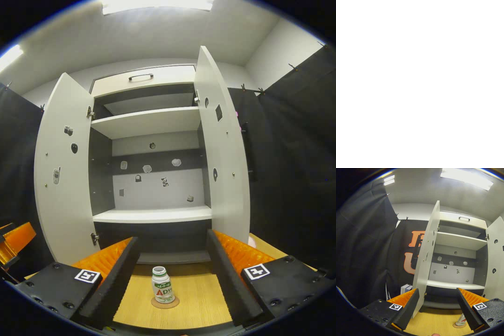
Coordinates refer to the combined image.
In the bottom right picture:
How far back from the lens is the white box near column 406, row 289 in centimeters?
Approximately 48.5 cm.
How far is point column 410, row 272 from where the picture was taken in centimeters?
About 95.4 cm from the camera.
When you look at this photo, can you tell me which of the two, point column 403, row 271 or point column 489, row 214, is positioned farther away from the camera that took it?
Point column 489, row 214, I'd say.
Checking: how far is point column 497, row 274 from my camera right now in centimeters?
25.0 cm from the camera.
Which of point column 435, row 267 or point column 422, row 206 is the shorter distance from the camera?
Point column 435, row 267 is closer to the camera.
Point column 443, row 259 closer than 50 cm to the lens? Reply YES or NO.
NO.
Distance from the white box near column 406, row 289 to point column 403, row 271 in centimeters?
About 51.0 cm.
